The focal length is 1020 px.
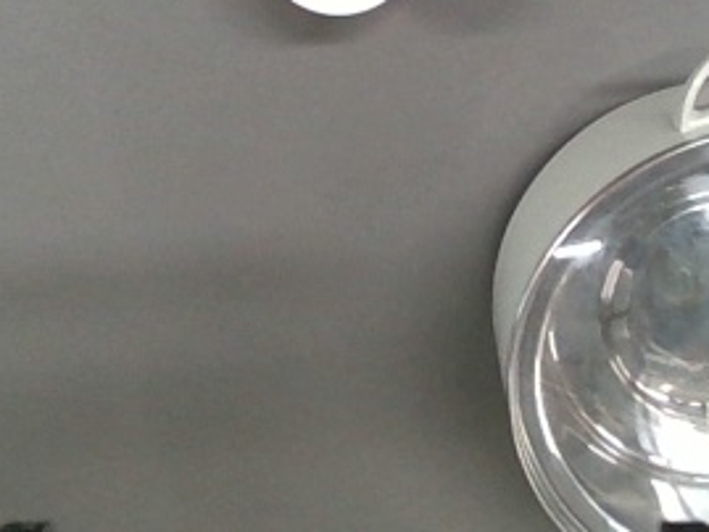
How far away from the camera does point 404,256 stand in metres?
0.593

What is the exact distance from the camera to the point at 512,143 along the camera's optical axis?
0.566 m

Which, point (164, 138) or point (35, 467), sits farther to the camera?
point (35, 467)

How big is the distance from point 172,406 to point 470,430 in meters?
0.182

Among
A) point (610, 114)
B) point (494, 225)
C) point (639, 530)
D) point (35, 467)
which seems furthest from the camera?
point (35, 467)

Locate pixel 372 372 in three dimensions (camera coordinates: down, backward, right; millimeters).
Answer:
(63, -617, 12)

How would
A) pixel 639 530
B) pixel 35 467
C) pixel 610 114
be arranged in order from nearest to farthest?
1. pixel 639 530
2. pixel 610 114
3. pixel 35 467

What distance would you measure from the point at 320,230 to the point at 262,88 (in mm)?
88

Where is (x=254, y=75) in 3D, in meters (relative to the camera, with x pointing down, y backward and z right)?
(-0.108, -0.570, -0.056)

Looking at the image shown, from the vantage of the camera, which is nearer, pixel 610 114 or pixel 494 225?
pixel 610 114

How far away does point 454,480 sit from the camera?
63.3cm

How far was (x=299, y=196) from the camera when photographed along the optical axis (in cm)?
58.8

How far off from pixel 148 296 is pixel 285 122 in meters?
0.135

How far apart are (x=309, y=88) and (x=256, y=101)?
31 millimetres

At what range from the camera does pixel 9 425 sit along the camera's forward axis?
65.2 cm

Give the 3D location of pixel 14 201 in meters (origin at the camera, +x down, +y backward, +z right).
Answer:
(-0.039, -0.606, -0.199)

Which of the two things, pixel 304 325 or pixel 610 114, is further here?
pixel 304 325

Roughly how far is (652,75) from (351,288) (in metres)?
0.210

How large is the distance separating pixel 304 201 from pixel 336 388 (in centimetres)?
11.7

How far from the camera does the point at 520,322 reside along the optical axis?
46.6cm

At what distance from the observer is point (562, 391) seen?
52.0cm

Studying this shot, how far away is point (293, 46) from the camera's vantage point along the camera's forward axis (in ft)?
1.847

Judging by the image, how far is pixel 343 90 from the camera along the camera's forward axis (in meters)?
0.567
